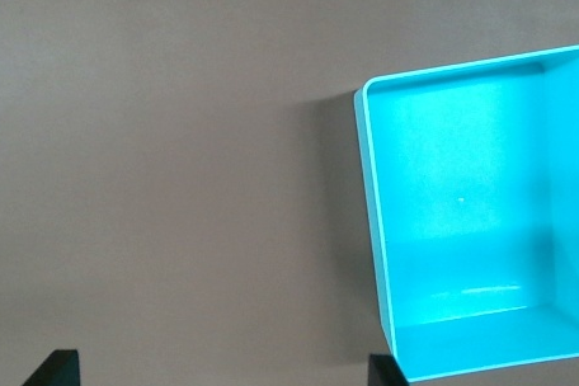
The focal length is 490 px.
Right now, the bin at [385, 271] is 38cm from the gripper tips.
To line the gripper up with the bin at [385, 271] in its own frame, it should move 14cm to the right and 7cm down.
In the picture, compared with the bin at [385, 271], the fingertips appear lower.
